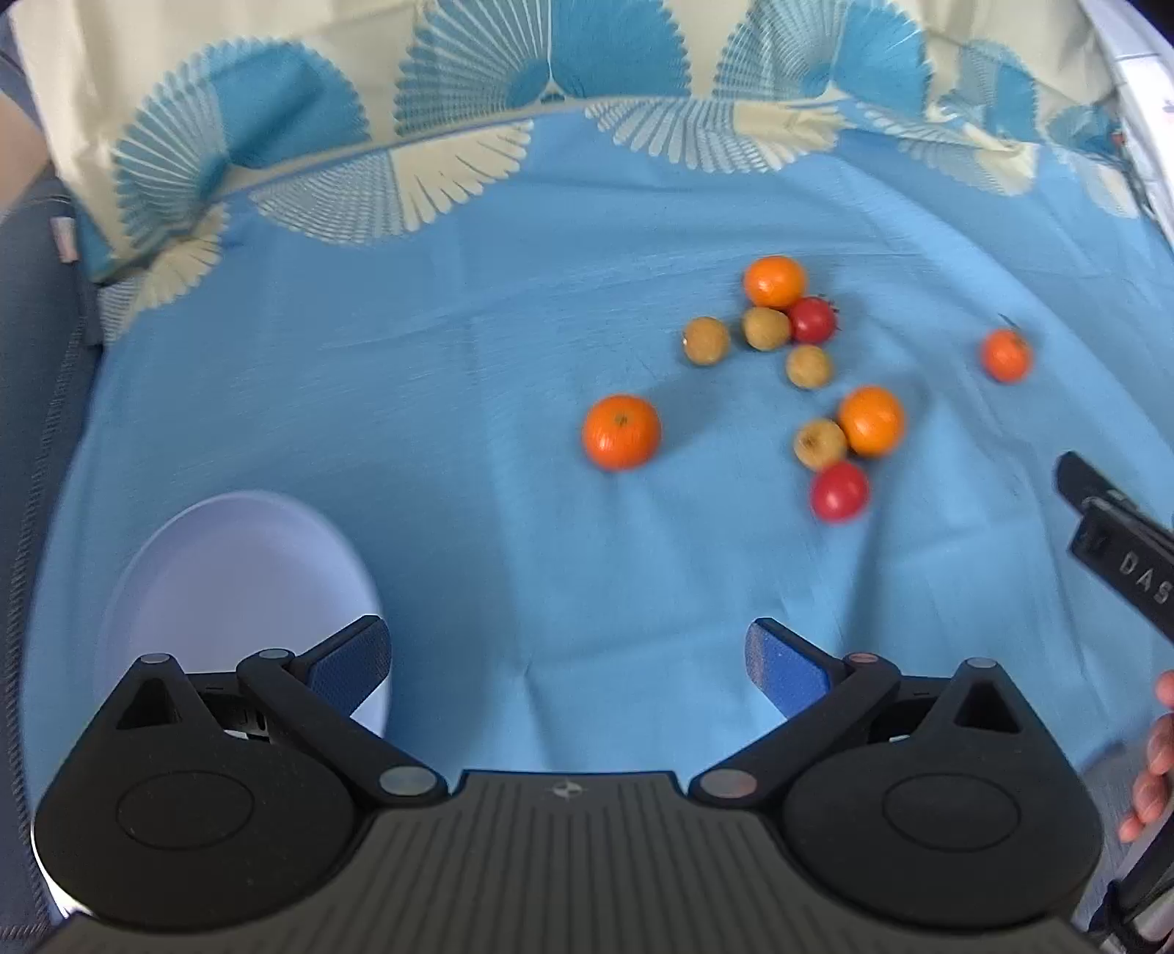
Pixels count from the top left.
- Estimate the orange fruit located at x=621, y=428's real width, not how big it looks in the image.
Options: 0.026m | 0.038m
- 0.038m
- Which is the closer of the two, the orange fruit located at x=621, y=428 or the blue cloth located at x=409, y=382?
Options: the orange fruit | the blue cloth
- the orange fruit
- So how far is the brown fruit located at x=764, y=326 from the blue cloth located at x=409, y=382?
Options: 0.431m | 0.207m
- 0.207m
